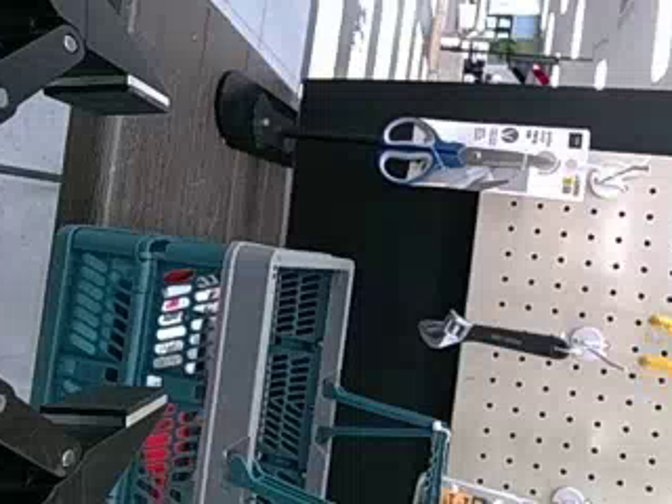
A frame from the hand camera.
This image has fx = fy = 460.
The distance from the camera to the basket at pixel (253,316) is 27 centimeters.
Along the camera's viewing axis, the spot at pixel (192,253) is 29 centimeters out.
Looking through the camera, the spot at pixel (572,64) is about 396 centimeters away.
